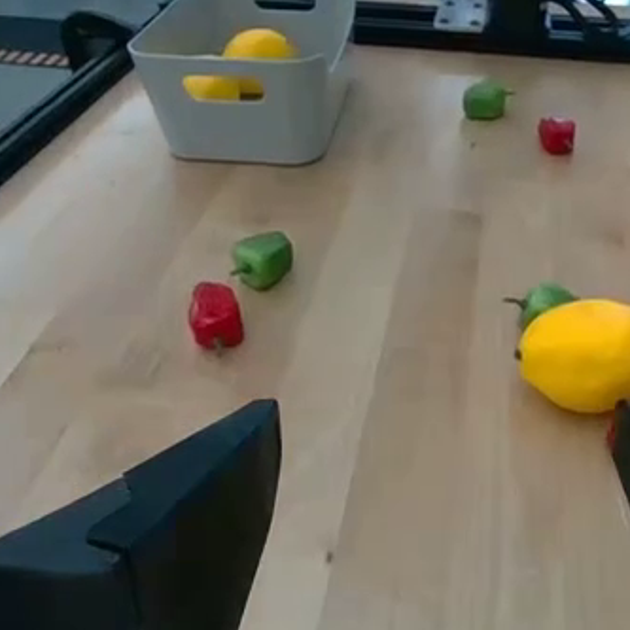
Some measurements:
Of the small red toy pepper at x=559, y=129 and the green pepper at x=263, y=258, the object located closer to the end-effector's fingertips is the green pepper.
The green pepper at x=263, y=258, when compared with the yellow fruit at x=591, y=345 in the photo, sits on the left.
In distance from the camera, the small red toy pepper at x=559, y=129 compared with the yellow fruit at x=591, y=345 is farther.
